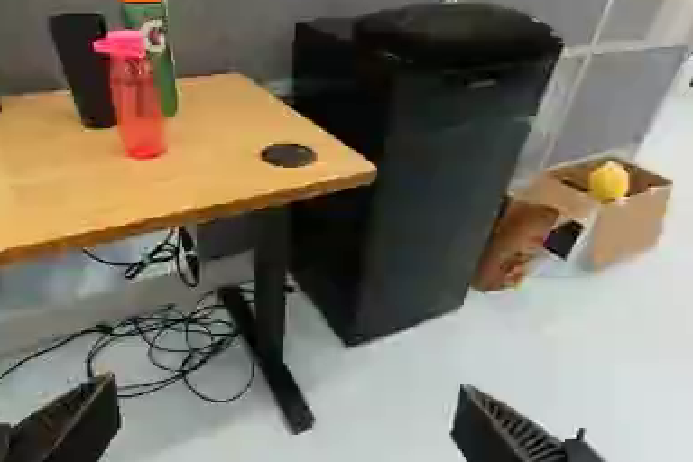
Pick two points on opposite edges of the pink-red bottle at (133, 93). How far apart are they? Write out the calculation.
Real size ≈ 6.8 cm
Edge pixels: (112, 100), (156, 87)
Size in pixels = √((156 - 112)² + (100 - 87)²) = 46 px
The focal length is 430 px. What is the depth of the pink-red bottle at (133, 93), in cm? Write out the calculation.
Depth = focal length × real size / size in pixels = 430 × 6.8 / 46 = 63.6 cm
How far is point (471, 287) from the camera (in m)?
1.618
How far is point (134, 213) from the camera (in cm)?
60.1
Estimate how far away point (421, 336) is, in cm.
140.0
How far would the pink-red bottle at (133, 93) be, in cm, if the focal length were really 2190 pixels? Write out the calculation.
Depth = focal length × real size / size in pixels = 2190 × 6.8 / 46 = 323.7 cm
